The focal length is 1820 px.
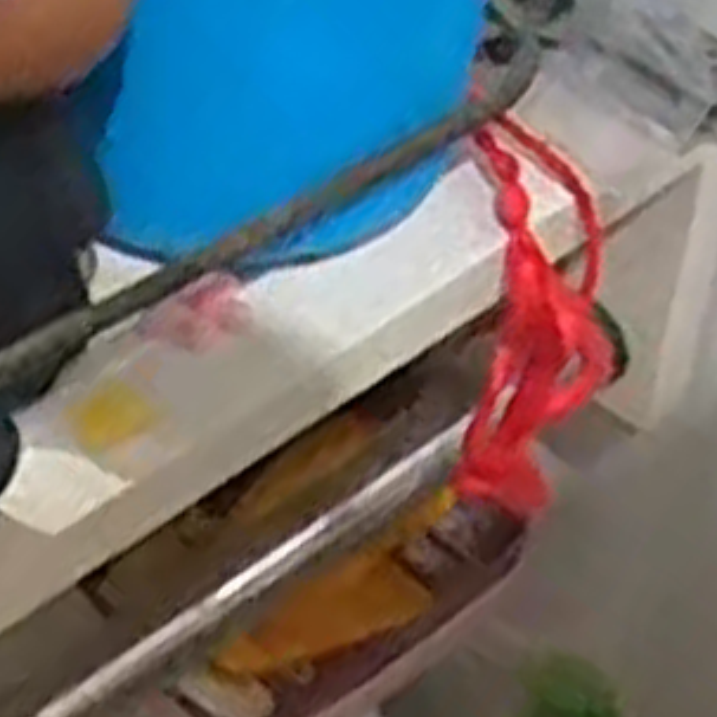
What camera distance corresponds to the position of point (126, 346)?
327mm

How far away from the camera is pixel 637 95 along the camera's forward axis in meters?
0.380

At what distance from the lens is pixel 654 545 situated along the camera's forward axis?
0.554 m

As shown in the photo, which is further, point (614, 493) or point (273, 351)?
point (614, 493)

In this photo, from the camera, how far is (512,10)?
36.1 cm

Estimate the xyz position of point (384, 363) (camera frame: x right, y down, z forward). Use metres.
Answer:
(0.005, 0.001, 0.345)

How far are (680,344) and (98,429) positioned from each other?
183 millimetres

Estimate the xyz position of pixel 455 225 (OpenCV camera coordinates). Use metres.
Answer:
(0.019, -0.026, 0.365)

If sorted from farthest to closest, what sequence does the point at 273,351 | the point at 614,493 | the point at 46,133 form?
the point at 614,493 → the point at 273,351 → the point at 46,133

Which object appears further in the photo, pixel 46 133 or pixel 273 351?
pixel 273 351

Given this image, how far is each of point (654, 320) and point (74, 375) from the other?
174mm

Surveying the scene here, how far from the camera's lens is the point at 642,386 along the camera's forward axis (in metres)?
0.462

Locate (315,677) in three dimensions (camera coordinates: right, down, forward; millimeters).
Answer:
(-12, 84, 491)

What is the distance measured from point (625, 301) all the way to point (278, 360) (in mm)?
140

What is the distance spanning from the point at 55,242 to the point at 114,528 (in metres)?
0.049

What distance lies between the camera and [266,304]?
1.113ft

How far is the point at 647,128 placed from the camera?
38.7cm

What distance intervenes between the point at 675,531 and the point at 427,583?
8.6 cm

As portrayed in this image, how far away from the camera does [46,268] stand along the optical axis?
0.297 metres

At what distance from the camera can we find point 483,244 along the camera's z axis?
0.360m

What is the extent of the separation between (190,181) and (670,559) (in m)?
0.276

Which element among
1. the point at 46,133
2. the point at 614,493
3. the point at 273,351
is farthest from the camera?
the point at 614,493
